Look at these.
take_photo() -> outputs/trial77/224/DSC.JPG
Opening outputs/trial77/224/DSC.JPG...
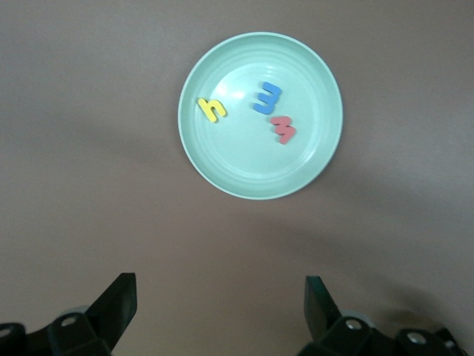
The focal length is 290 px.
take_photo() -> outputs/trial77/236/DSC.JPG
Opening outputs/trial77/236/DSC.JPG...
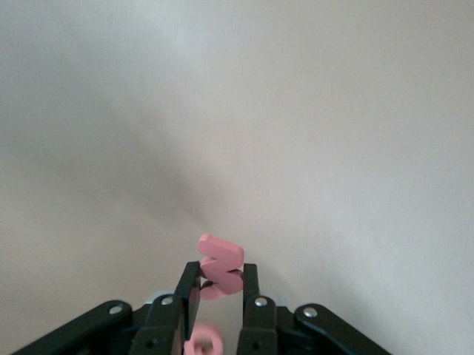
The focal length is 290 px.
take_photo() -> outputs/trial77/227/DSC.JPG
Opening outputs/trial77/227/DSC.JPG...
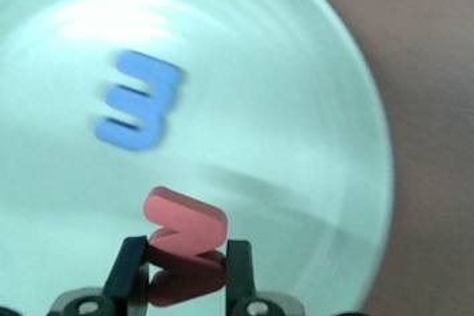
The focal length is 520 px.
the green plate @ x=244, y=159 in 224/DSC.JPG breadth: 19.9 cm.
